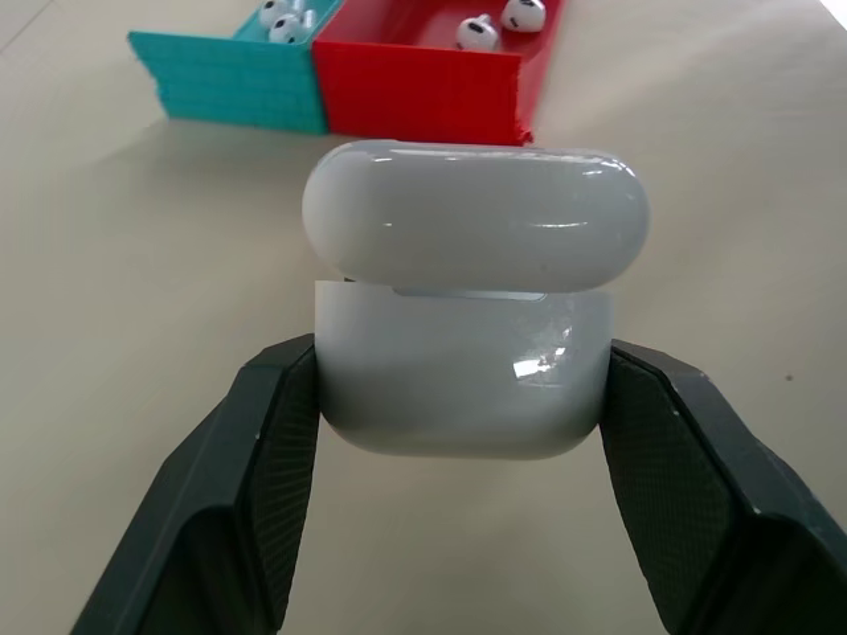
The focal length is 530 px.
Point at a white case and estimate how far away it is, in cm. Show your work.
Location: (466, 318)
Edge pixels: (318, 366), (606, 376)
Span in pixels = sqrt((606 - 318)^2 + (376 - 366)^2) = 288 px
Actual span: about 4.8 cm
Depth = focal length * actual span / span in pixels = 530 * 4.8 / 288 = 8.8 cm
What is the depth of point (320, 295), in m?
0.09
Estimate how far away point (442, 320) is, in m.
0.08
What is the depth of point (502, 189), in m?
0.08
